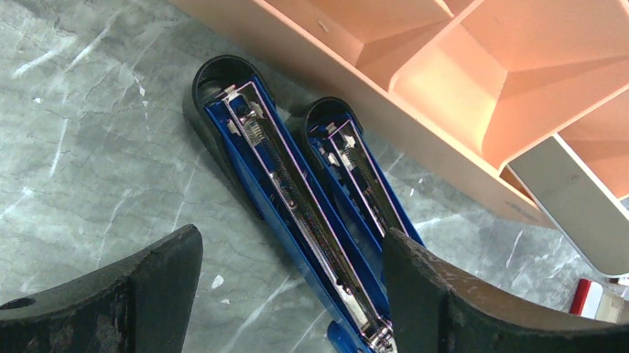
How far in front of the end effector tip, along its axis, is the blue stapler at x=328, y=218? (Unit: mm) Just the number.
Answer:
16
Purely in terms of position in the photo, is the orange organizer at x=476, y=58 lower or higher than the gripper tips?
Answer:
higher
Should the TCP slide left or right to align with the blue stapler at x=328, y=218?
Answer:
right
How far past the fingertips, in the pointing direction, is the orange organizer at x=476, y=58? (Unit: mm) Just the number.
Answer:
95
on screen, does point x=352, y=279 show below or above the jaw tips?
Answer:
below
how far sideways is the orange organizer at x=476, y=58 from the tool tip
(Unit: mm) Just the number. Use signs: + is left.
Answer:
-90
